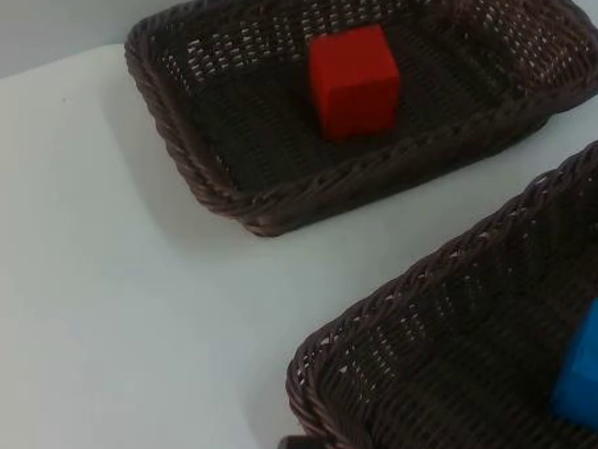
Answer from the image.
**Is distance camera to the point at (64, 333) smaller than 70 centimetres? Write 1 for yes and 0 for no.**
1

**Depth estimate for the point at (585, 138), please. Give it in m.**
0.596

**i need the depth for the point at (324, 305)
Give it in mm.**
513

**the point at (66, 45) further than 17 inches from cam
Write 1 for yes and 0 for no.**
1

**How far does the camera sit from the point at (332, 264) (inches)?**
20.9

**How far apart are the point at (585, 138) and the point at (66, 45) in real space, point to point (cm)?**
39.7

